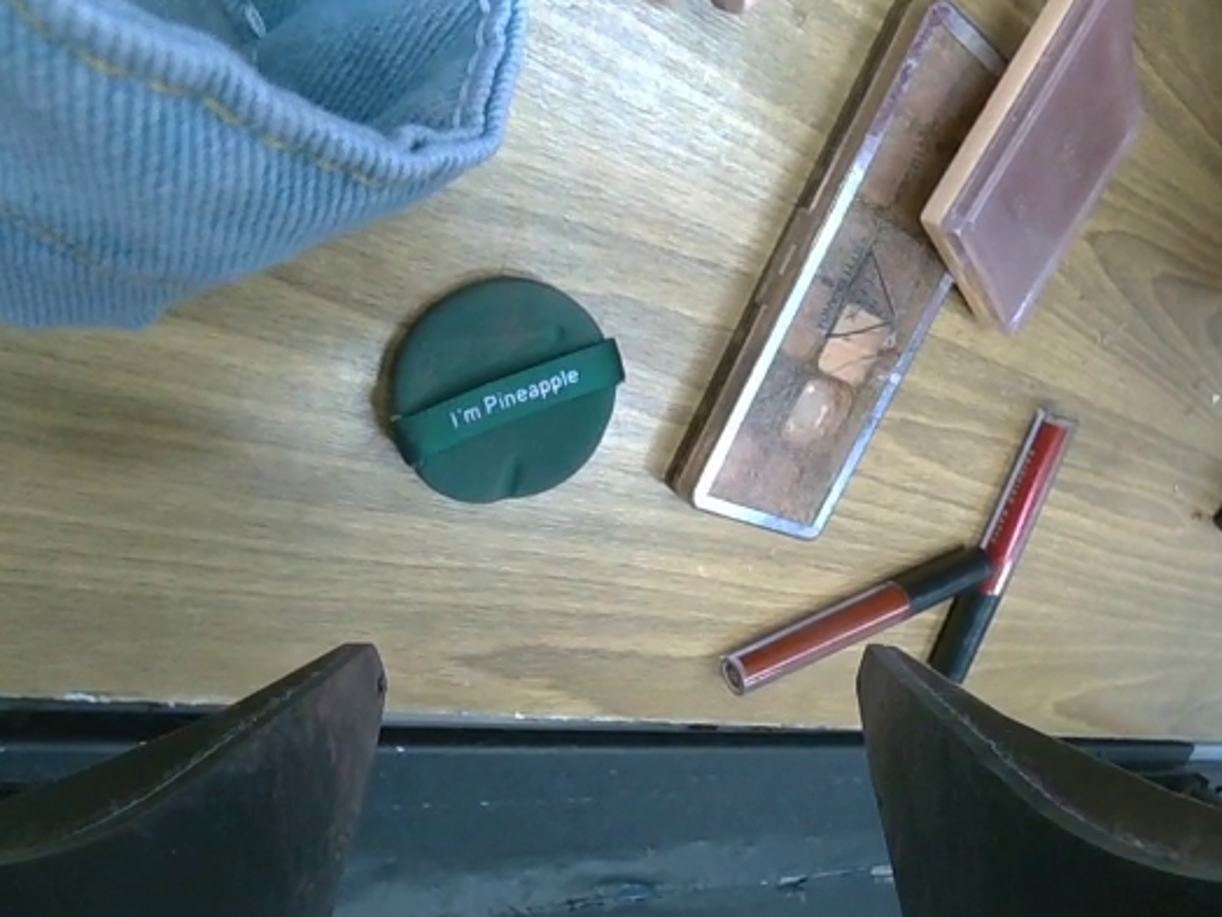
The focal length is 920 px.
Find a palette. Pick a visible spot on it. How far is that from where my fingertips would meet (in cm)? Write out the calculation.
Where the fingertips would meet: at (617, 665), depth ≈ 14.9 cm
Palette: at (854, 283), depth ≈ 22.7 cm
Forward = object depth − fingertip depth = 22.7 − 14.9 = 7.8 cm
Right of the fingertips ≈ 5.6 cm
Down from the fingertips ≈ -8.5 cm
Total distance = √(forward² + right² + down²) = √(7.8² + 5.6² + (-8.5)²) = 12.8 cm
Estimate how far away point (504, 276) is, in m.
0.190
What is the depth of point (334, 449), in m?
0.191
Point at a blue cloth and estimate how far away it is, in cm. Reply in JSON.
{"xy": [129, 143], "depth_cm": 6.8}
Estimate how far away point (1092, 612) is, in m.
0.393
